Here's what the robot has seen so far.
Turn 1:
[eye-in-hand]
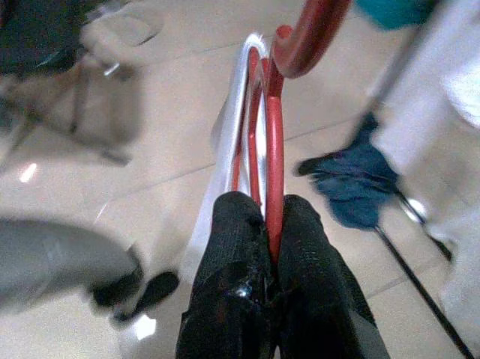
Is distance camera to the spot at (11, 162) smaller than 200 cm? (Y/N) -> Y
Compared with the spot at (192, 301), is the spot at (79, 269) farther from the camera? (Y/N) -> Y
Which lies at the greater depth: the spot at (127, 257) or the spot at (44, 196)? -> spot at (44, 196)
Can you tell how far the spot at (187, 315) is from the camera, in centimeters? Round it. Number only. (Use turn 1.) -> 6
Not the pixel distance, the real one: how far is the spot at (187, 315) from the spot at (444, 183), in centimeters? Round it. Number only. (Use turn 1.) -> 119
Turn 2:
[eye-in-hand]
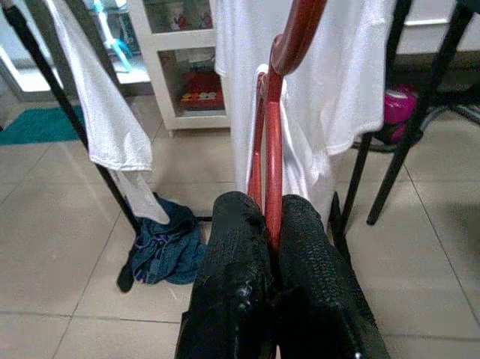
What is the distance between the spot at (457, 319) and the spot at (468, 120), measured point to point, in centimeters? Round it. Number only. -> 97
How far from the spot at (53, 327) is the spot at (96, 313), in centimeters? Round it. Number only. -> 12
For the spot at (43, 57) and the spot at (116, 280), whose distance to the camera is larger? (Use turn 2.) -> spot at (116, 280)
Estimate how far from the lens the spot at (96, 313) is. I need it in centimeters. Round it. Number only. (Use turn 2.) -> 87
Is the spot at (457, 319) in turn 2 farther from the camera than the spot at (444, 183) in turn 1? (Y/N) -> N
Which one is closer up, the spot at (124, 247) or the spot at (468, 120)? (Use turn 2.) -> spot at (124, 247)
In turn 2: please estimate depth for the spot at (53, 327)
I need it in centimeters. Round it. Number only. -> 86
